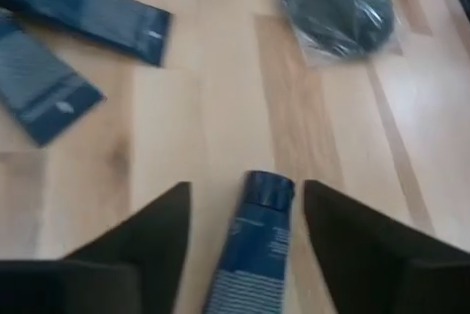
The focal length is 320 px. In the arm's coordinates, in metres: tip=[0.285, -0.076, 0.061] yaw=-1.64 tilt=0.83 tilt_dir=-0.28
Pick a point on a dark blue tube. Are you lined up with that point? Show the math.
Dark blue tube: pixel (251, 248)
Where the gripper would land, going straight down: (205, 238)
Error right in the picture ~ 0.022 m
Error up in the picture ~ -0.008 m
Picture right, in the arm's axes = (cos(yaw), sin(yaw)) = (cos(-1.64), sin(-1.64)) = (-0.069, -0.998)
Picture up, in the arm's axes = (-sin(yaw), cos(yaw)) = (0.998, -0.069)
Move = error right * picture right + error up * picture up = 0.022 * (-0.069, -0.998) + (-0.008) * (0.998, -0.069) = (-0.010, -0.021) m
New position = tip + move = (0.285, -0.076) + (-0.010, -0.021) = (0.275, -0.097) m
Length of the move = sqrt((-0.010)**2 + (-0.021)**2) = 0.023 m
Lined up (within 0.02 m)? 0.023 >= 0.02, so no
